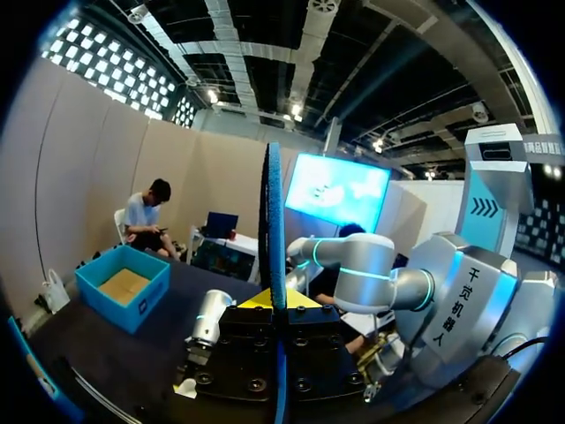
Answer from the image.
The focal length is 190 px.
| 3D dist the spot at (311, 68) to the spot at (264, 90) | 2.51 m |
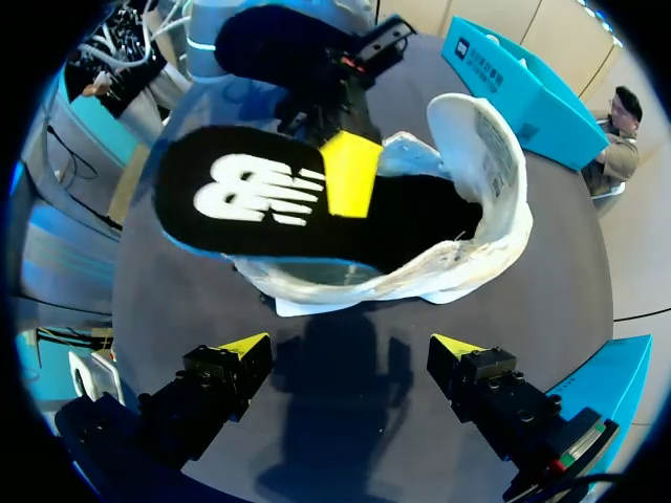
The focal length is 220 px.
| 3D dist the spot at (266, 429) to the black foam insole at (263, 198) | 0.23 m |
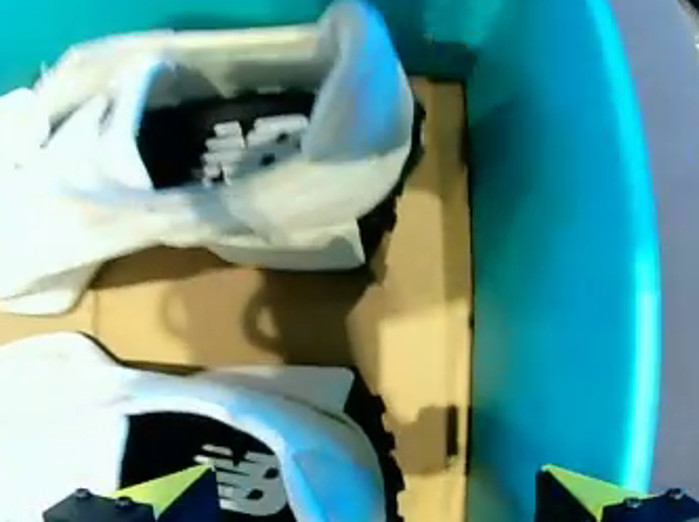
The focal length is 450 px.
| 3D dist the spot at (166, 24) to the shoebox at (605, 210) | 0.22 m |
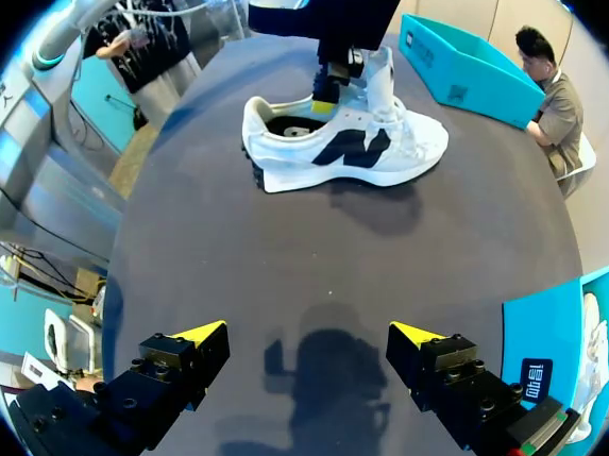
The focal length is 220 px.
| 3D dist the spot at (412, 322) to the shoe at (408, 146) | 0.22 m |
